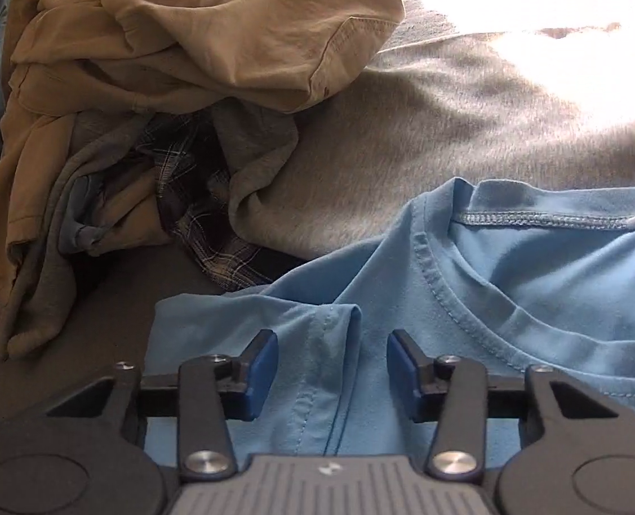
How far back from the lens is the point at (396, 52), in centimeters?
31.3 centimeters.
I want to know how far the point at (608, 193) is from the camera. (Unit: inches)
6.3 inches.
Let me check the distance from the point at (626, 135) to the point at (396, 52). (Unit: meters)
0.201 meters.
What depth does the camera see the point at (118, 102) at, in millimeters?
262 millimeters.
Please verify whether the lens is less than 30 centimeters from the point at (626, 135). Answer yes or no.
Yes.
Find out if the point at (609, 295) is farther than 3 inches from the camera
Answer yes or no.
Yes.
